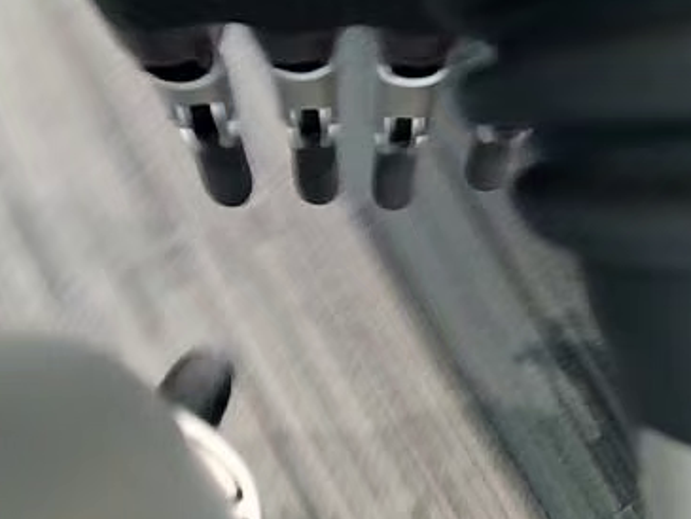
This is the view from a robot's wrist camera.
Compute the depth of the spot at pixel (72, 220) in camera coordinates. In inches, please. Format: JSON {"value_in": 24.4}
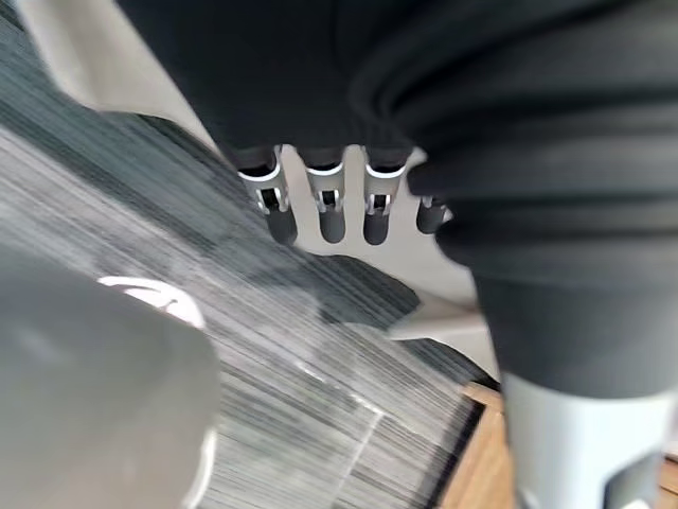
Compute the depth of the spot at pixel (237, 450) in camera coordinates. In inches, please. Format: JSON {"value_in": 23.5}
